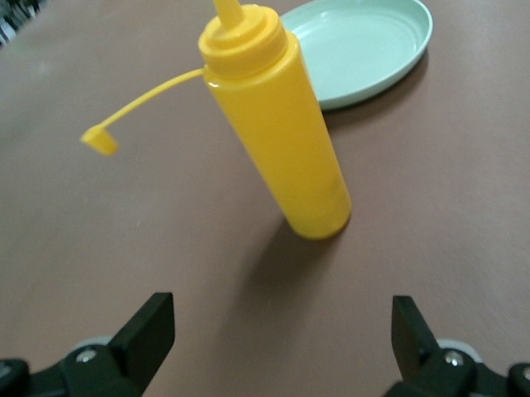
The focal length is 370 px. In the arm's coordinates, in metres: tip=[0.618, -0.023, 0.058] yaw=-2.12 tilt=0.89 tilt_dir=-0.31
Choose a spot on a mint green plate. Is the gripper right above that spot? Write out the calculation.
Mint green plate: pixel (362, 38)
Spot straight below the gripper: (322, 343)
Error right in the picture ≈ 0.057 m
Error up in the picture ≈ 0.303 m
Picture right, in the arm's axes = (cos(yaw), sin(yaw)) = (cos(-2.12), sin(-2.12)) = (-0.522, -0.853)
Picture up, in the arm's axes = (-sin(yaw), cos(yaw)) = (0.853, -0.522)
Move = error right × picture right + error up × picture up = 0.057 × (-0.522, -0.853) + 0.303 × (0.853, -0.522) = (0.229, -0.207) m
Goal = tip + move = (0.618, -0.023) + (0.229, -0.207) = (0.847, -0.230) m
Distance to move = √(0.229² + (-0.207)²) = 0.309 m
Lined up (within 0.02 m)? 0.309 ≥ 0.02, so no
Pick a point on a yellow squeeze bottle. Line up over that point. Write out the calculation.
Yellow squeeze bottle: pixel (255, 76)
Spot straight below the gripper: (322, 343)
Error right in the picture ≈ 0.009 m, after correcting for the viewing angle (in raw pixels, the point is left of the landing spot)
Error up in the picture ≈ 0.069 m
Picture right, in the arm's axes = (cos(yaw), sin(yaw)) = (cos(-2.12), sin(-2.12)) = (-0.522, -0.853)
Picture up, in the arm's axes = (-sin(yaw), cos(yaw)) = (0.853, -0.522)
Move = error right × picture right + error up × picture up = 0.009 × (-0.522, -0.853) + 0.069 × (0.853, -0.522) = (0.054, -0.044) m
Goal = tip + move = (0.618, -0.023) + (0.054, -0.044) = (0.672, -0.067) m
Distance to move = √(0.054² + (-0.044)²) = 0.070 m
Lined up before moving (within 0.02 m)? 0.070 ≥ 0.02, so no
